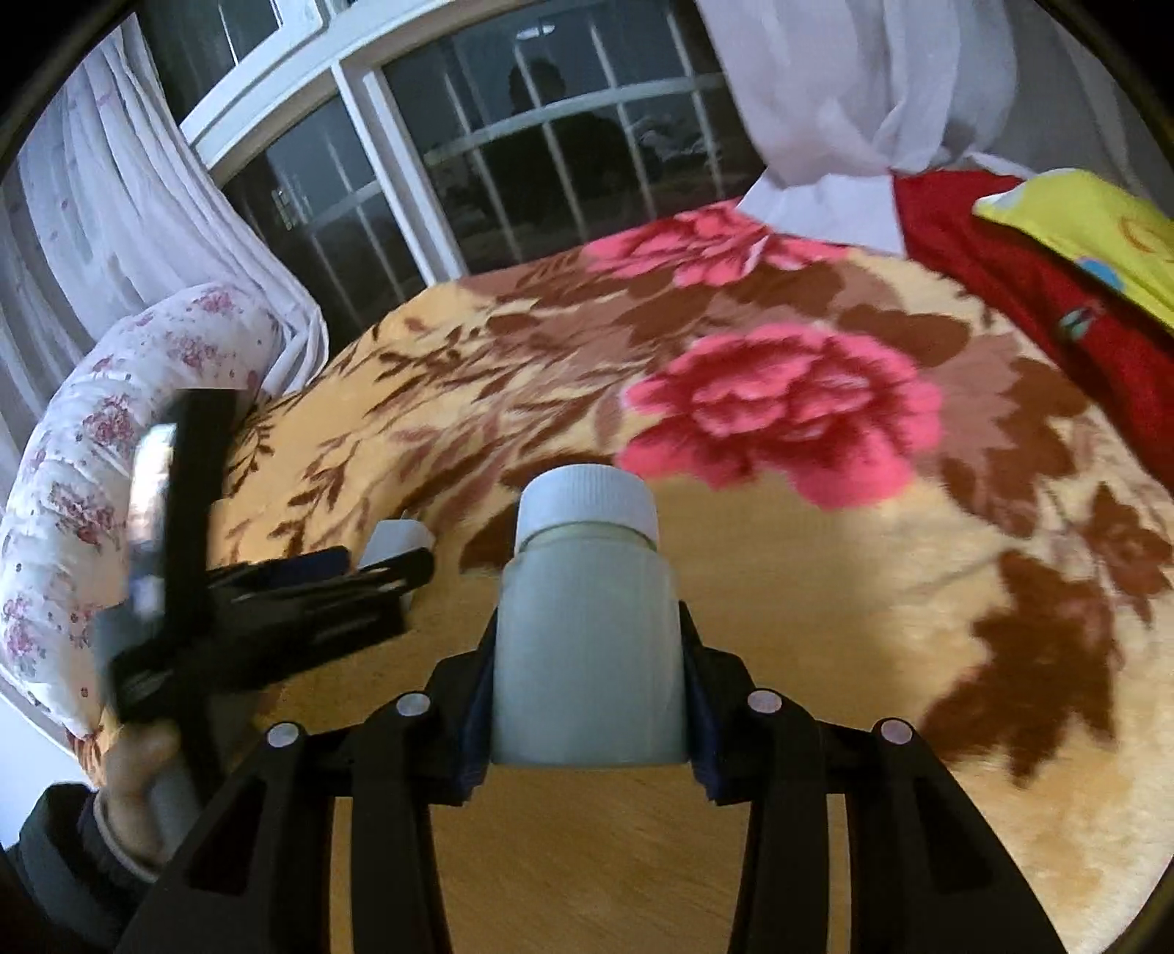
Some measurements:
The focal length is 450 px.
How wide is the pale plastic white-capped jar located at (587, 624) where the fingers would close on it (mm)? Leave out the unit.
41
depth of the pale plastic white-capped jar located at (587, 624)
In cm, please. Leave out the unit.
8.9
